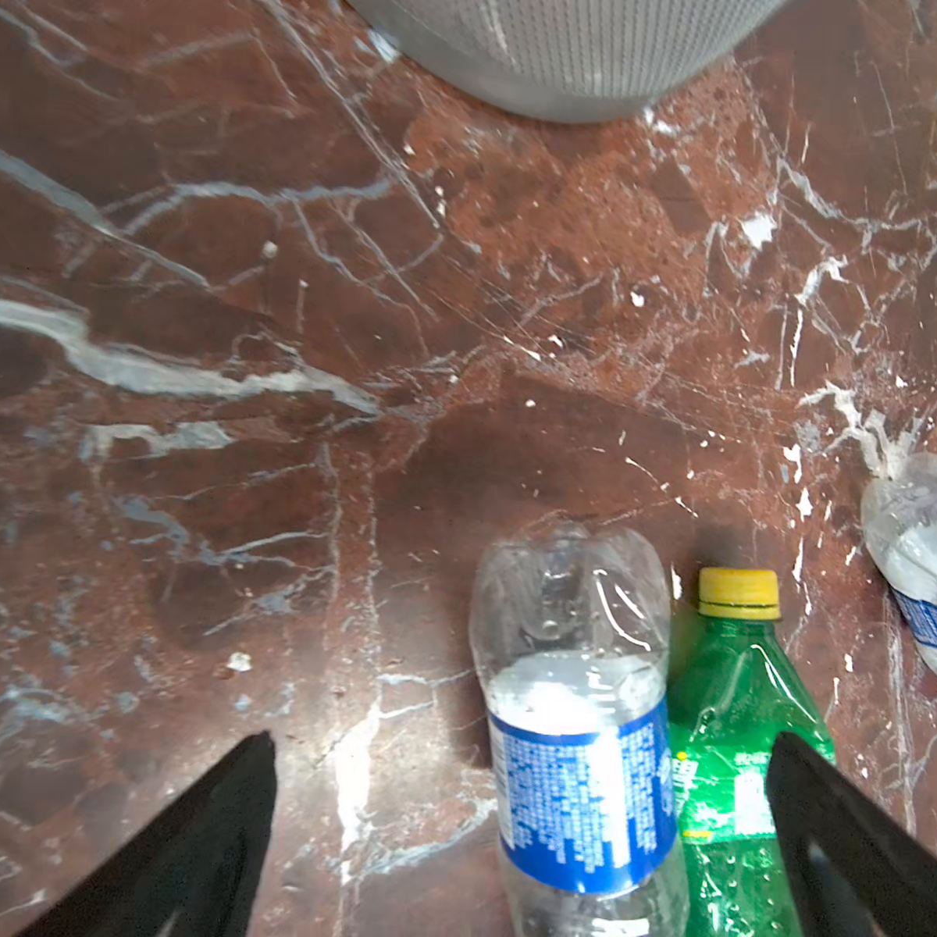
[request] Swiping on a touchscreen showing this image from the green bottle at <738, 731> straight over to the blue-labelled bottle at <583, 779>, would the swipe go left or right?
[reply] Left.
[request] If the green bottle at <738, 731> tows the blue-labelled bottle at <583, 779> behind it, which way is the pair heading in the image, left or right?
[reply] Right.
